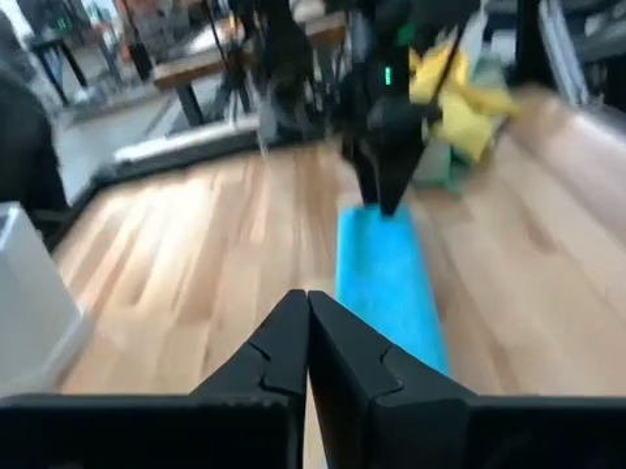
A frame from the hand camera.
how far away is pixel [111, 298] from the camera in this shot
[A] 25.6 cm [B] 80.3 cm [C] 14.4 cm [D] 45.3 cm
[D]
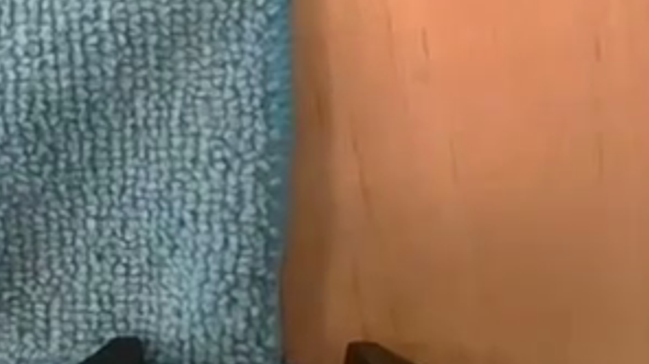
how far away is pixel [163, 237] from the camera in this shot
[A] 9.4 cm [B] 19.1 cm
[A]
